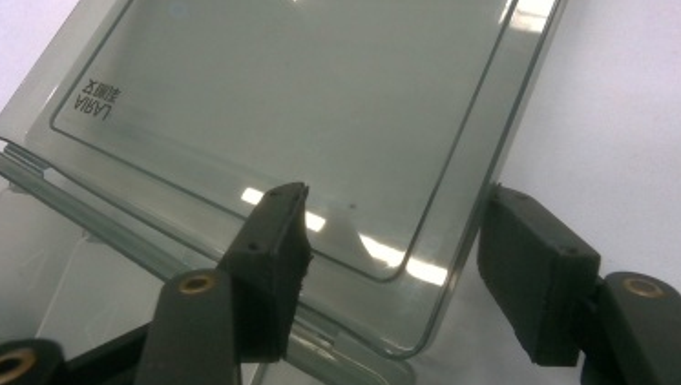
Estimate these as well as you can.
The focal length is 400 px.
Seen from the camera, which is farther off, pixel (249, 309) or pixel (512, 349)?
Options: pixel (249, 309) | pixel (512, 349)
pixel (512, 349)
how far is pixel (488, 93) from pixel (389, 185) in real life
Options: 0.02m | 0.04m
0.04m
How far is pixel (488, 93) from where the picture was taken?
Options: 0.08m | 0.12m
0.12m
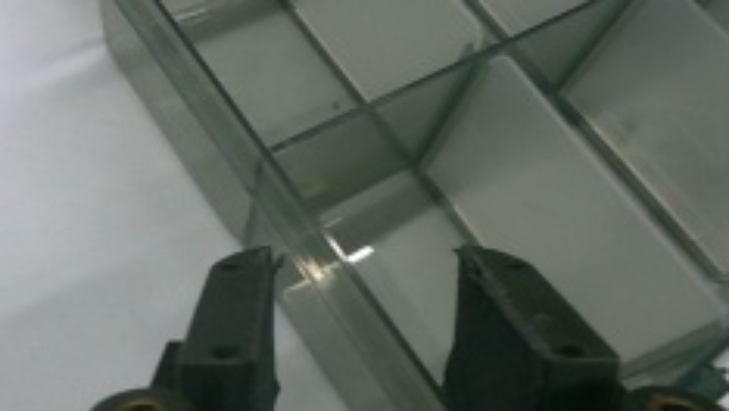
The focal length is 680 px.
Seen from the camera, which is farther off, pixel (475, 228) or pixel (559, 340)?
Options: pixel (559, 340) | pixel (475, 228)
pixel (475, 228)
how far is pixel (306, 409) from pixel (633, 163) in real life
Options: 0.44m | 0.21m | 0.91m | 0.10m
0.10m
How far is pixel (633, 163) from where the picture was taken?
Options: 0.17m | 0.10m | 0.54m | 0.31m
0.17m
